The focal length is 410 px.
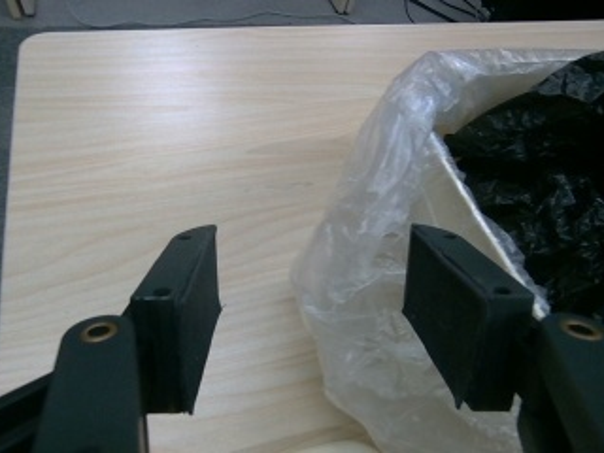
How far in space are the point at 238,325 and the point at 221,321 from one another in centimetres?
1.0

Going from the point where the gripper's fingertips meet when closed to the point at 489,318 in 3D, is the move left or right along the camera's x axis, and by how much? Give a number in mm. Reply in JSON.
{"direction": "right", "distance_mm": 28}

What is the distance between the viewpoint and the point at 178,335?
0.232ft

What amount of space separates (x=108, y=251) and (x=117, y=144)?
9.2 cm

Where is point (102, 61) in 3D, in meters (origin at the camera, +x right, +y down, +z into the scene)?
(-0.172, -0.143, 0.343)

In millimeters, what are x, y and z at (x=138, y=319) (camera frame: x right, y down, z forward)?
(-29, 16, 70)

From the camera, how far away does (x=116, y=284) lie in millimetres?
237

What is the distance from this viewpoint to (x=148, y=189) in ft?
0.91

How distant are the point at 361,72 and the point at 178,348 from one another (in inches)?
15.03

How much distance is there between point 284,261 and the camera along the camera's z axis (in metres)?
0.27

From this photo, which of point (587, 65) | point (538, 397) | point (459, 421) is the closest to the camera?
point (538, 397)

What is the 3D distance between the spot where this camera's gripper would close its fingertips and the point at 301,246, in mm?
163

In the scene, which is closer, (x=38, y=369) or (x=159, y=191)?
(x=38, y=369)

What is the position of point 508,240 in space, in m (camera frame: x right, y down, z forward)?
(0.060, 0.004, 0.123)

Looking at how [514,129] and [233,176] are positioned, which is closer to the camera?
[514,129]

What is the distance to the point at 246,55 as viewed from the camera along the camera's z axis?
0.39m

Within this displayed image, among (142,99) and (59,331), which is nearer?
(59,331)

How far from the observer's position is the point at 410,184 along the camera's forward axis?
0.15 m

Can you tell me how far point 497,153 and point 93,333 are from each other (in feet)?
0.52

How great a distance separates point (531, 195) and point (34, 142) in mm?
308

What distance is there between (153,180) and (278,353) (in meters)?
0.15

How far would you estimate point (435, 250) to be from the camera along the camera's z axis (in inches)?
3.54

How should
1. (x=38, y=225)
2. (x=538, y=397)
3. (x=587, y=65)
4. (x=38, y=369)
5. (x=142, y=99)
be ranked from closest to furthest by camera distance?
(x=538, y=397) < (x=587, y=65) < (x=38, y=369) < (x=38, y=225) < (x=142, y=99)

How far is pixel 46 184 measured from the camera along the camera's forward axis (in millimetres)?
265

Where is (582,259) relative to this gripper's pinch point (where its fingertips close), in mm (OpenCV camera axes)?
(88, 3, 24)

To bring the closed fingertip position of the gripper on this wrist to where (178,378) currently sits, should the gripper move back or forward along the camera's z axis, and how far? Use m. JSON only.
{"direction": "back", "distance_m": 0.041}

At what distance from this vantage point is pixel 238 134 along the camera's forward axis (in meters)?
0.32
